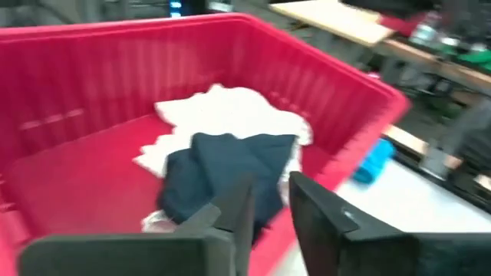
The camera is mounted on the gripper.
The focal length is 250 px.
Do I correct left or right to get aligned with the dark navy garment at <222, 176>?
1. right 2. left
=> 2. left
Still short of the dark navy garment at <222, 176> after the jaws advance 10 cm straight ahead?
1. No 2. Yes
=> 2. Yes
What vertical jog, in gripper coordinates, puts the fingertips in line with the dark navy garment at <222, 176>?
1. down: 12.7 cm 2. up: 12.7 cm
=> 1. down: 12.7 cm
